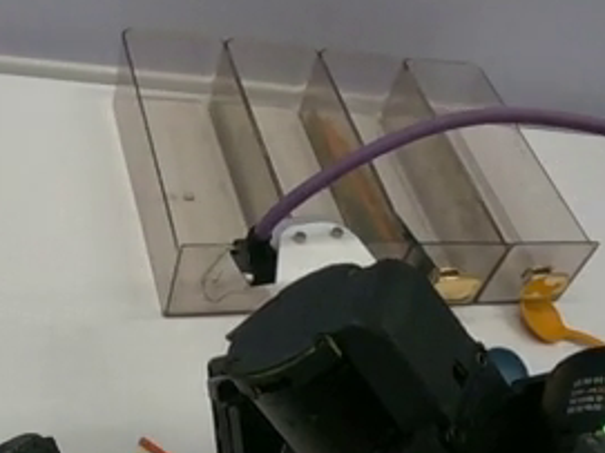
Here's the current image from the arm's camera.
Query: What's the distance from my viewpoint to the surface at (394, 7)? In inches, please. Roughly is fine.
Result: about 30 in
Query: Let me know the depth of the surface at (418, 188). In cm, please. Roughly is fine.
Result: about 73 cm
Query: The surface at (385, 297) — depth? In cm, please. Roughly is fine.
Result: about 27 cm
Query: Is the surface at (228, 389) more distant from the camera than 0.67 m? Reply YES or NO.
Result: NO
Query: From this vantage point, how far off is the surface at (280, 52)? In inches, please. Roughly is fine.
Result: about 28 in
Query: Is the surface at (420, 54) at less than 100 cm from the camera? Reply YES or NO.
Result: YES
